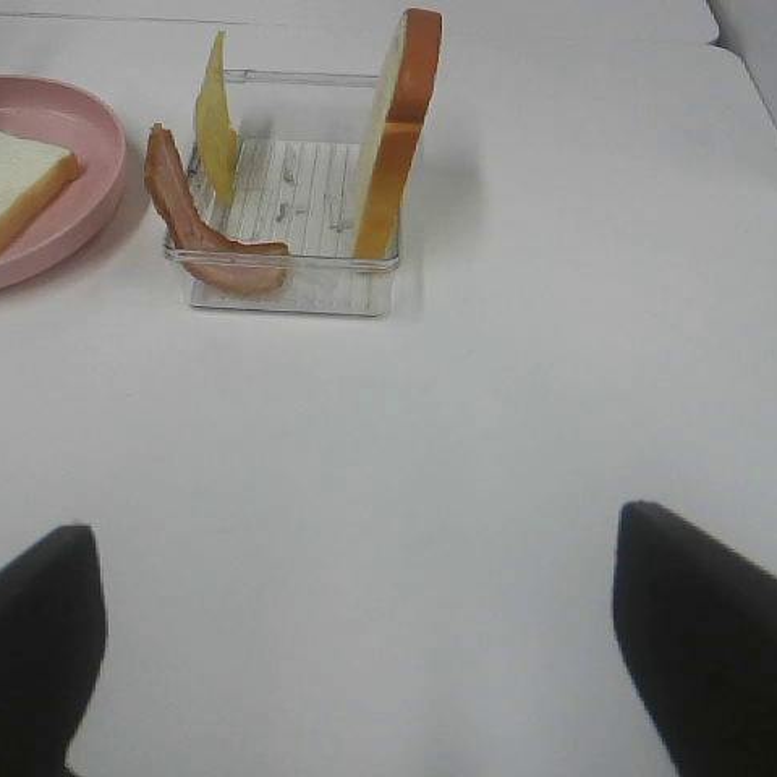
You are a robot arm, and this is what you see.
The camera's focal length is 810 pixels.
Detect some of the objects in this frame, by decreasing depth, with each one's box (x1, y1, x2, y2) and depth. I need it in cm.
- yellow cheese slice: [194, 31, 238, 206], 52.7 cm
- bread slice: [351, 8, 442, 259], 41.9 cm

